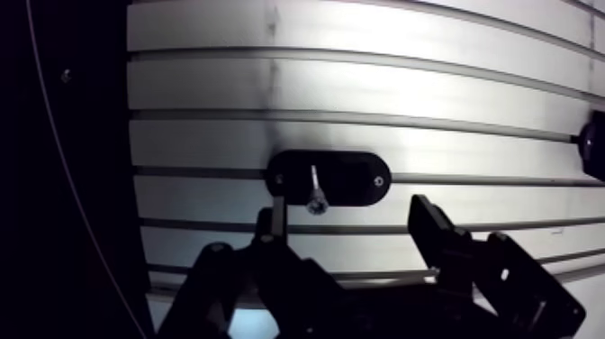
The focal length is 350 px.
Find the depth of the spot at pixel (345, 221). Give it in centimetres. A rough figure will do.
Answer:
30 cm
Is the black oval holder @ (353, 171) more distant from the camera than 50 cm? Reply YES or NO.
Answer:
NO
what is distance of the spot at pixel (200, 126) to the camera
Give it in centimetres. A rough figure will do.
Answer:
28 cm
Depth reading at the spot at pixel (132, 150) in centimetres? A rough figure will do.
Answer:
28 cm
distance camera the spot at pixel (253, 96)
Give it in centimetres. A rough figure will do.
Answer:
27 cm
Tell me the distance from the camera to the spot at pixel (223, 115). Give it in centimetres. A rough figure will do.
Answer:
28 cm
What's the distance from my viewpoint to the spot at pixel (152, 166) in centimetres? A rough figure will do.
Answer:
29 cm
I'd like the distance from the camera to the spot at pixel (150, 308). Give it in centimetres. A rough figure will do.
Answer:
31 cm
